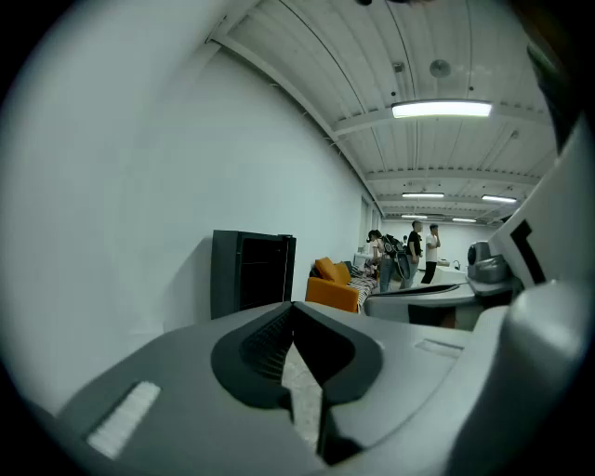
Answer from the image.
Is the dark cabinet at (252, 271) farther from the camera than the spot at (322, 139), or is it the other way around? the spot at (322, 139)
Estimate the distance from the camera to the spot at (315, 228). 1.89 m
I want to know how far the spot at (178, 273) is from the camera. 0.73 m
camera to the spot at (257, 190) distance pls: 1.16 m
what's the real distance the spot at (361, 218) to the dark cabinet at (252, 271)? 3.49 m
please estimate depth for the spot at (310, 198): 1.74 m
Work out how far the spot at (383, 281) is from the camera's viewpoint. 2.23 m
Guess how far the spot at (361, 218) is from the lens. 3.70 m
